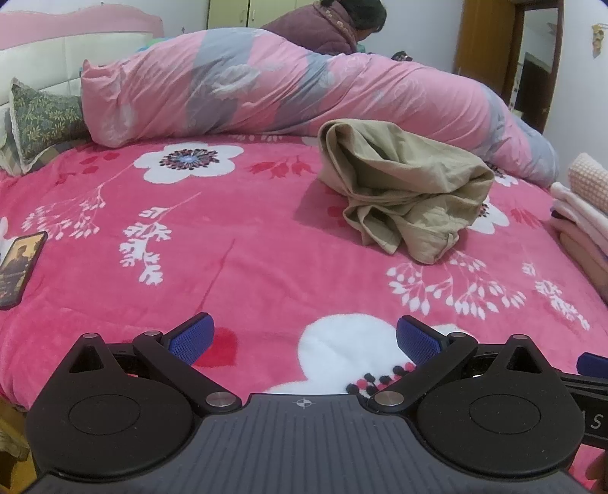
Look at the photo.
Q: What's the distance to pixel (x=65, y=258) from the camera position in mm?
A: 264
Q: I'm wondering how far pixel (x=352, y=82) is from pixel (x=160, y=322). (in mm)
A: 654
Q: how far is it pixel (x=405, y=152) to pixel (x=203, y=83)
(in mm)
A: 469
